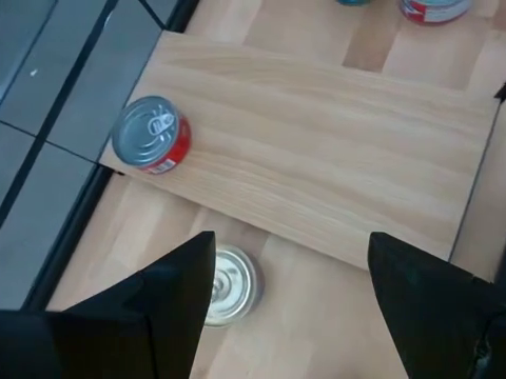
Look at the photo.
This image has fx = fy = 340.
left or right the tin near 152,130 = left
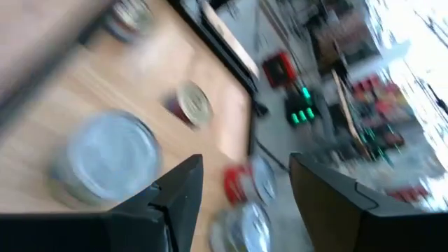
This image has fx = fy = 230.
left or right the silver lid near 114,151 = left
